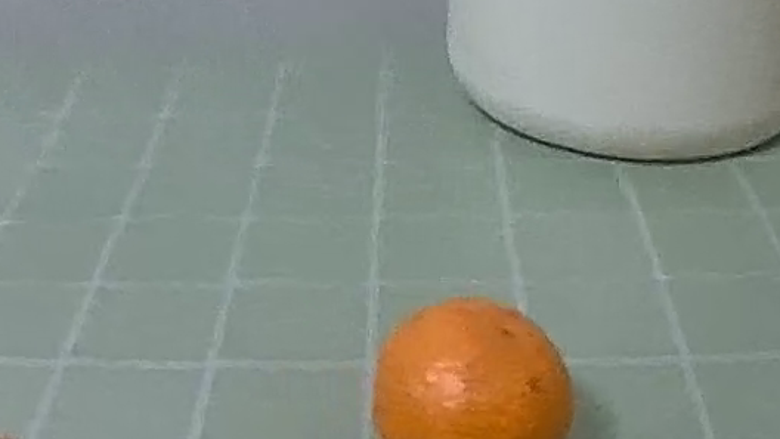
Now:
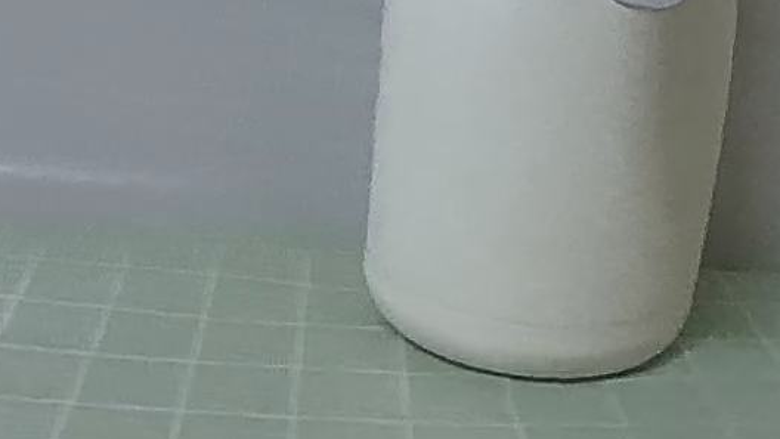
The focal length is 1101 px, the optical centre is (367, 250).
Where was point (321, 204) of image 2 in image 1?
out of view
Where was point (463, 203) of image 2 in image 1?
out of view
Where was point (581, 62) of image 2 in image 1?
out of view
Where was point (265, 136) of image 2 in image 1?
out of view
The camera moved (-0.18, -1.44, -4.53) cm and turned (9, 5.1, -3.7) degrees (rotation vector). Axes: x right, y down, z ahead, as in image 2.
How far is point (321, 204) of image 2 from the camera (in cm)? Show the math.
Same point in image 1: out of view, so can't triangulate
Depth ≈ 48.4 cm
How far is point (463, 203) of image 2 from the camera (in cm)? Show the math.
Same point in image 1: out of view, so can't triangulate
Depth ≈ 36.2 cm
